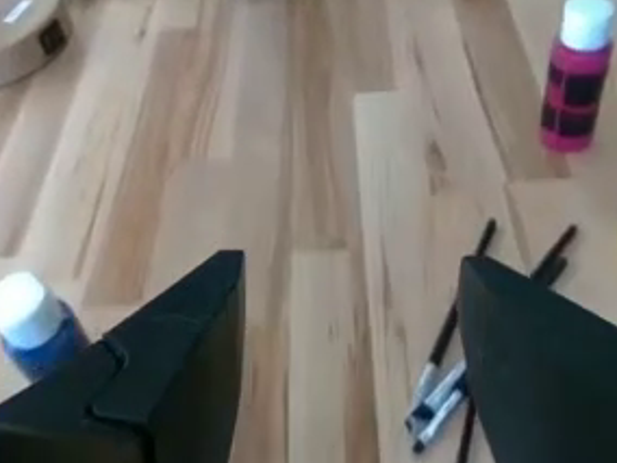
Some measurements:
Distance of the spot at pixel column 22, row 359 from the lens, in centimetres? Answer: approximately 31.4 cm
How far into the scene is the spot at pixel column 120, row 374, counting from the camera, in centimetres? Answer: approximately 6.9 cm
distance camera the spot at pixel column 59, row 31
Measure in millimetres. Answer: approximately 595 mm
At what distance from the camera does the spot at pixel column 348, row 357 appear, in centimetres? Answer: approximately 37.7 cm
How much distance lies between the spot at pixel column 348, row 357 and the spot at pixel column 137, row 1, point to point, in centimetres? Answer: approximately 42.7 cm
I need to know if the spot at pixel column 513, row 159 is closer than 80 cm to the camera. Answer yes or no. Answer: yes
